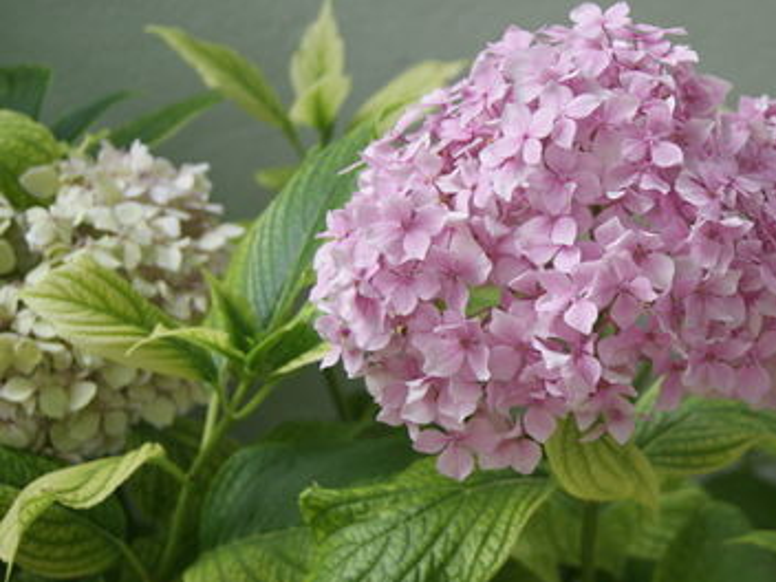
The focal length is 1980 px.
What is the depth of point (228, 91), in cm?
75.8
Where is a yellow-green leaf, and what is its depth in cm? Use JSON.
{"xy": [111, 320], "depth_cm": 62.3}
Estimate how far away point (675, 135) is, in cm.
58.3
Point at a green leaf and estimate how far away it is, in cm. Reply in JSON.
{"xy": [746, 433], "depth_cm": 64.6}
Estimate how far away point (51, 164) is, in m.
0.702
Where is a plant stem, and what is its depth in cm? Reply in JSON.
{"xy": [190, 488], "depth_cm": 66.8}
